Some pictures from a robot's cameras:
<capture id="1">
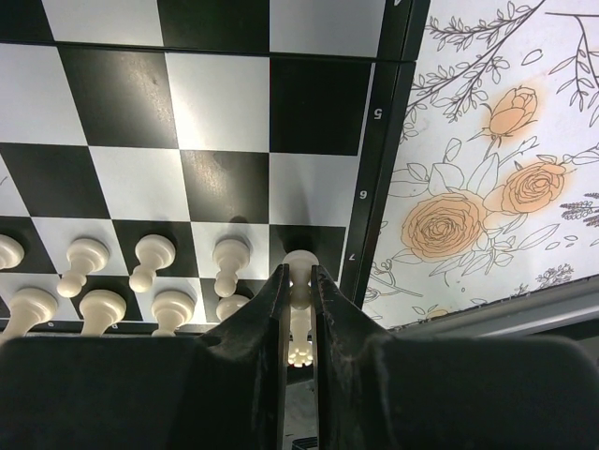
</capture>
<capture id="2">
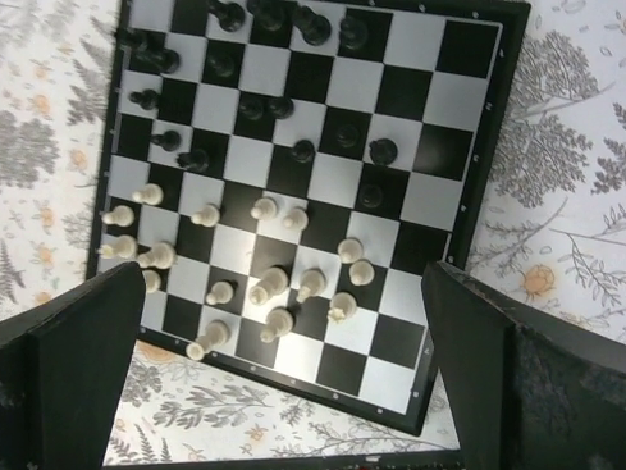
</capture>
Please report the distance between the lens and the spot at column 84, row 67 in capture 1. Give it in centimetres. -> roughly 11.1 centimeters
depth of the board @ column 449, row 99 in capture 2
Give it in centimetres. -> roughly 30.8 centimeters
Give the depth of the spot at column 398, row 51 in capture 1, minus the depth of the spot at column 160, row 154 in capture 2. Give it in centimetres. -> -25.3 centimeters
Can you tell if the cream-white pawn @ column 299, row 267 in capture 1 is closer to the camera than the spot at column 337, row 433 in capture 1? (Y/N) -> N
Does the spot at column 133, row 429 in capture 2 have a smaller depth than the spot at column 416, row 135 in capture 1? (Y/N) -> N
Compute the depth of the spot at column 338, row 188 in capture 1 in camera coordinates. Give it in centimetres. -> roughly 14.0 centimeters
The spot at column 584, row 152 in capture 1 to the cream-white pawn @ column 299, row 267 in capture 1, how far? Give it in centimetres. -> roughly 12.7 centimeters
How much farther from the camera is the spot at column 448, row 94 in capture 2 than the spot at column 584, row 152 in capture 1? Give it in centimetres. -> 15.8 centimeters
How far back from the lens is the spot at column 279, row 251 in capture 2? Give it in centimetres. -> roughly 35.2 centimeters
